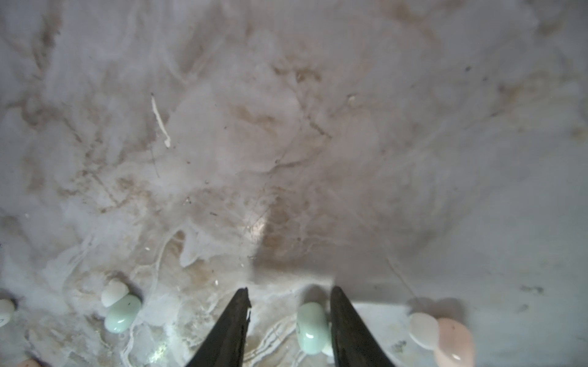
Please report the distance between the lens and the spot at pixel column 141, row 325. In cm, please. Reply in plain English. It's about 13.4 cm away.
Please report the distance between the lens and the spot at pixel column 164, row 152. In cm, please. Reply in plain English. It's about 8.7 cm away.
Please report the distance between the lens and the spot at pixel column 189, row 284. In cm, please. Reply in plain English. It's about 11.2 cm away.
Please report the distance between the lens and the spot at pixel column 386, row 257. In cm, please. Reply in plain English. It's about 8.5 cm away.
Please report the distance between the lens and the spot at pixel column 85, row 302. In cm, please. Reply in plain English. It's about 13.6 cm away.
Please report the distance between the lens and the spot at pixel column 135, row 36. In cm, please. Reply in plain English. It's about 7.3 cm away.
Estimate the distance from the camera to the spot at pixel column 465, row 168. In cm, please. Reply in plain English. It's about 6.9 cm away.
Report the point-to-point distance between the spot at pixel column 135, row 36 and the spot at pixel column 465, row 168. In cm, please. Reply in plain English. Looks like 12.3 cm.
